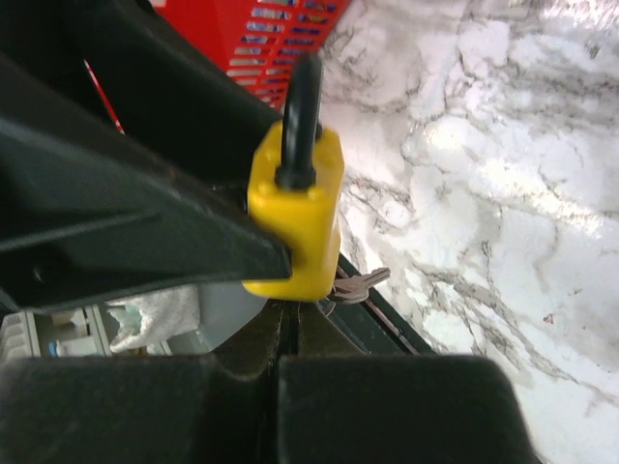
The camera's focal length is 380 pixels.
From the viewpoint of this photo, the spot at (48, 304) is 10.8 cm away.
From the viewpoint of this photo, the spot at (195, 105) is 12.7 cm away.
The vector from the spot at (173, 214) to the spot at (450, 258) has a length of 29.7 cm.
